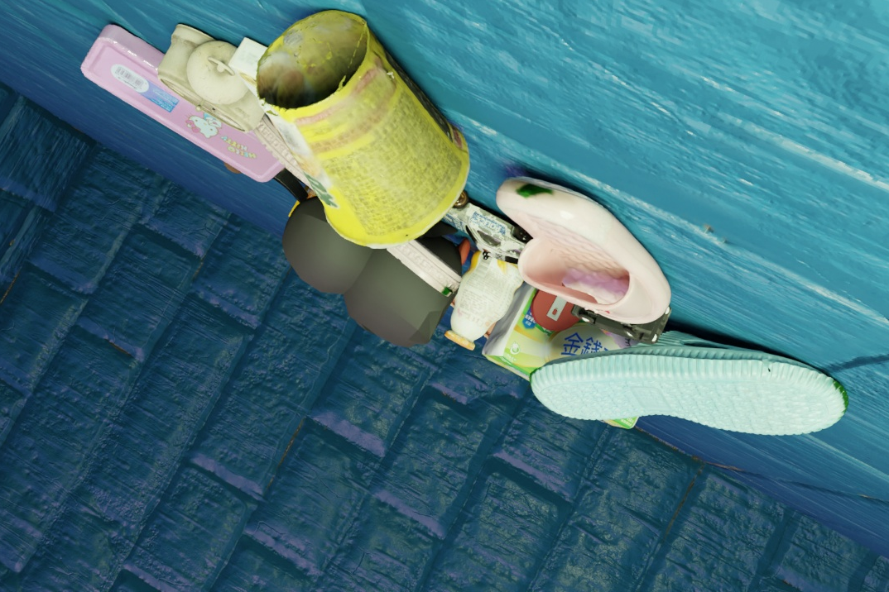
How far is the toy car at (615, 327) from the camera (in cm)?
67.3
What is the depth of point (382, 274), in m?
0.724
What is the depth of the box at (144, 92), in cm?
80.6
